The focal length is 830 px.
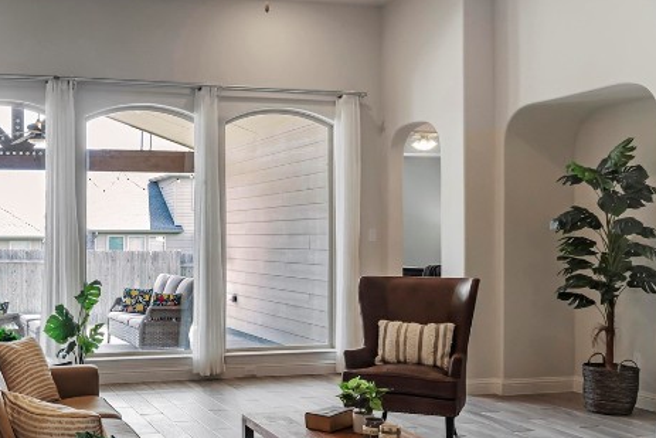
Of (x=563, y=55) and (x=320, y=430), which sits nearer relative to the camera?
(x=320, y=430)

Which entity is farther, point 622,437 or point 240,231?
point 240,231

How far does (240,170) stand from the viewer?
25.4ft

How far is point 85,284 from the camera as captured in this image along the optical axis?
679 cm

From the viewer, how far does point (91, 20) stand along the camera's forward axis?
268 inches

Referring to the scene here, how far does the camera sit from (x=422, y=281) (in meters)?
6.01

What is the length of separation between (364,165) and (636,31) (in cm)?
265

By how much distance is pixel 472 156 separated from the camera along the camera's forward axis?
6924mm

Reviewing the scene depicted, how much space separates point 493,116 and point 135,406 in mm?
3605

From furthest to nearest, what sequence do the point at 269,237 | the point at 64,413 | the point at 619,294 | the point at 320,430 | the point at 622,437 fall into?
the point at 269,237 → the point at 619,294 → the point at 622,437 → the point at 320,430 → the point at 64,413

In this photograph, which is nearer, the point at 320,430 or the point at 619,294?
the point at 320,430

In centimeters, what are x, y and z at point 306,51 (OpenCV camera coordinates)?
(-23, -150, 767)

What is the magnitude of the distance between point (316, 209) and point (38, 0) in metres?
3.13

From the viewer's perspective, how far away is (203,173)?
23.5 ft

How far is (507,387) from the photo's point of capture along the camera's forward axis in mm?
7040

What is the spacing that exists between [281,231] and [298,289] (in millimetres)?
585

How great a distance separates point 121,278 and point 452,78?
324cm

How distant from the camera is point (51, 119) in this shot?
660 cm

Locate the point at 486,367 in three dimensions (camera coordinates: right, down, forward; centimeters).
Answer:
(121, 121, 707)

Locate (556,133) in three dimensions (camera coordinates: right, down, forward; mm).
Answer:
(1731, -663, 7206)

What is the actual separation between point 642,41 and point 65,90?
414 cm

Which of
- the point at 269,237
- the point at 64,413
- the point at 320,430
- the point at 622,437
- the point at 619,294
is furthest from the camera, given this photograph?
the point at 269,237

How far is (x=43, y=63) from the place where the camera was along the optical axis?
661 cm
